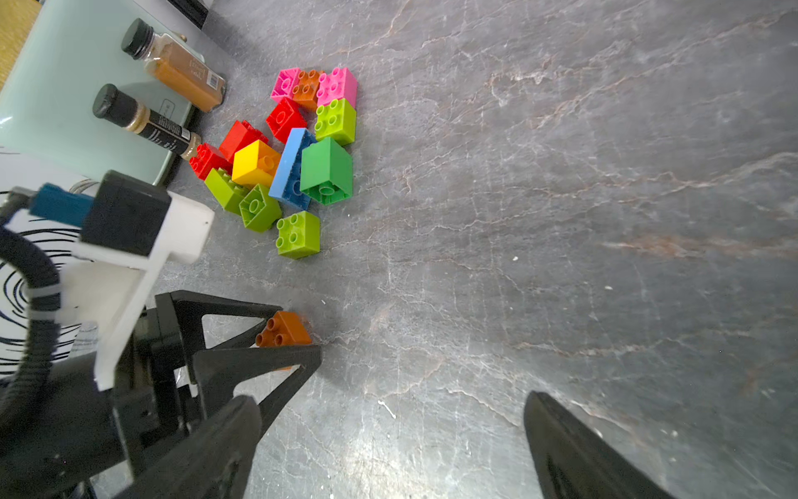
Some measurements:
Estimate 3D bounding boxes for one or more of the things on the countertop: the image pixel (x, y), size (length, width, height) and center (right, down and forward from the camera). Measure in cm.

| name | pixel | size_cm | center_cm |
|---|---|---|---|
| green toy block | [299, 236] | [3.3, 3.2, 2.4] | [-8.9, -1.0, 24.6] |

